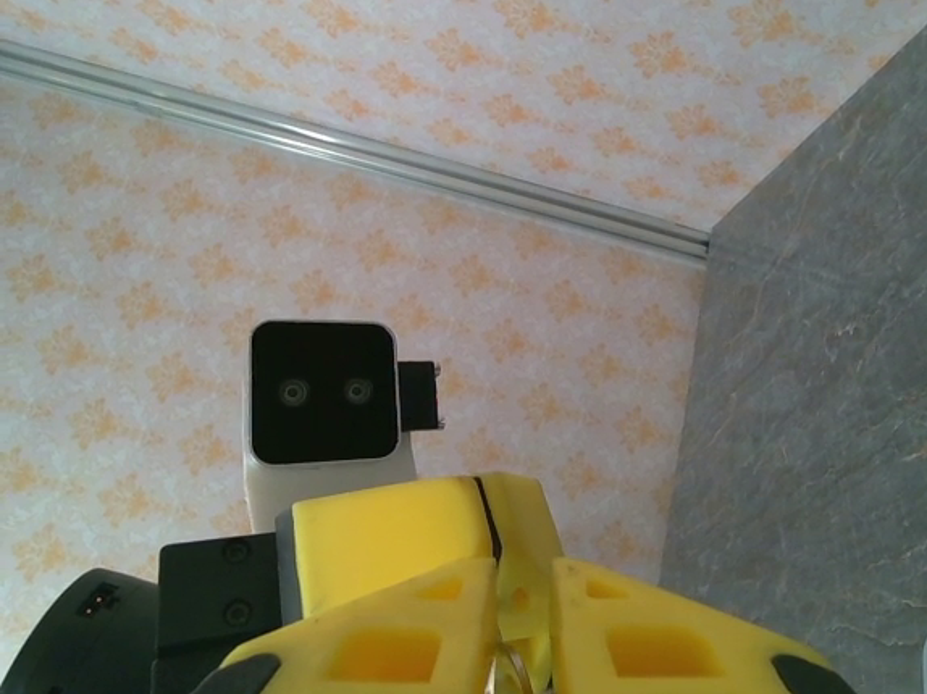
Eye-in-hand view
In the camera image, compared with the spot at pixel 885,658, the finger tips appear higher.
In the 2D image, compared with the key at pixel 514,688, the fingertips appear higher.
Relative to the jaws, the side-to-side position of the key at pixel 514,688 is 0.2 centimeters left.
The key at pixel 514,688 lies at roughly 11.3 centimeters from the camera.
